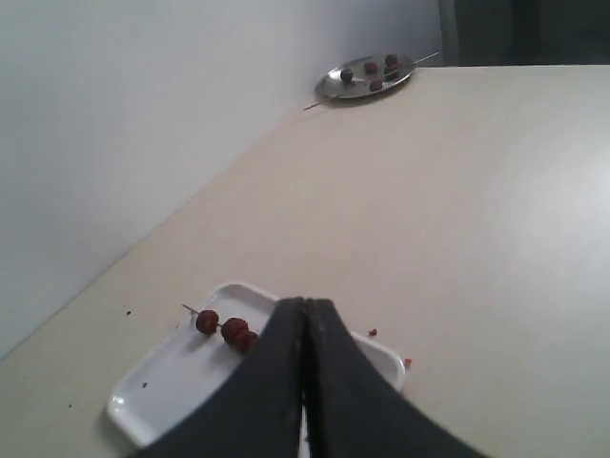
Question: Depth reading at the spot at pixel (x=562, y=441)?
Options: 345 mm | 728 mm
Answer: 345 mm

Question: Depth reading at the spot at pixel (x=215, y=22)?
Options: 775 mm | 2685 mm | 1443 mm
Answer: 775 mm

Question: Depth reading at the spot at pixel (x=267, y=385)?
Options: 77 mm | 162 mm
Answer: 77 mm

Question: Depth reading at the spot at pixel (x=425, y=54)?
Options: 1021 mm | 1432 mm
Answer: 1432 mm

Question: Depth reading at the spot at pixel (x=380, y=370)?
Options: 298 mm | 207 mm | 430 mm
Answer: 430 mm

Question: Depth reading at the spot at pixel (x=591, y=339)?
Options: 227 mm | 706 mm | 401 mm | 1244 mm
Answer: 401 mm

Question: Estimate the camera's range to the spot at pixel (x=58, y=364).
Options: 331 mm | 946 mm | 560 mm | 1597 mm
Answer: 560 mm

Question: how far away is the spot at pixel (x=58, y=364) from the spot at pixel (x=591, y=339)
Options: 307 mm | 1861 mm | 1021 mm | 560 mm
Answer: 560 mm

